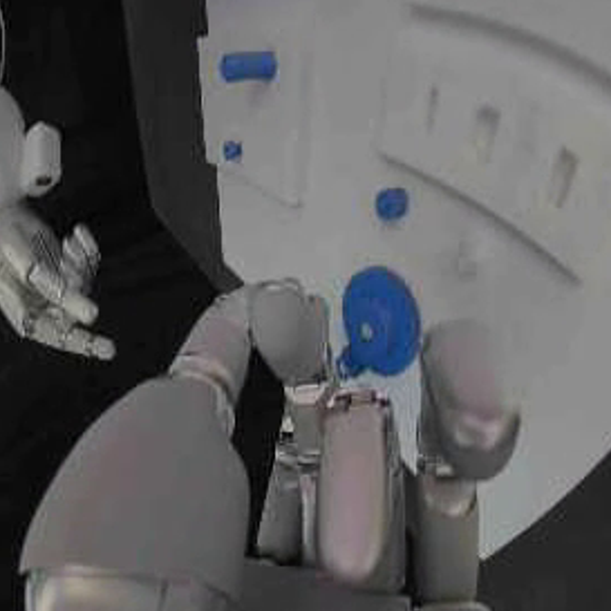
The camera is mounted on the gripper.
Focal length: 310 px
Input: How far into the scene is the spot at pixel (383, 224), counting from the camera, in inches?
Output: 7.3 inches
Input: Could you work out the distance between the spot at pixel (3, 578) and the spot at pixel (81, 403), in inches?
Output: 17.6 inches
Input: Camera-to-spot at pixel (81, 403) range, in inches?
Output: 26.8 inches
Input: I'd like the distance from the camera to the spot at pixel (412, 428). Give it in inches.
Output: 8.1 inches
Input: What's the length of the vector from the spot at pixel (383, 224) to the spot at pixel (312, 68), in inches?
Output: 3.7 inches
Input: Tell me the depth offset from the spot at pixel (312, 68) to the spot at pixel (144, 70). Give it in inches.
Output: 9.1 inches
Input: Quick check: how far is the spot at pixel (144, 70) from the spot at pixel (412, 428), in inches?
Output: 21.6 inches
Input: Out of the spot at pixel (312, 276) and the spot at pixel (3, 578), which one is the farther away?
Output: The spot at pixel (3, 578)
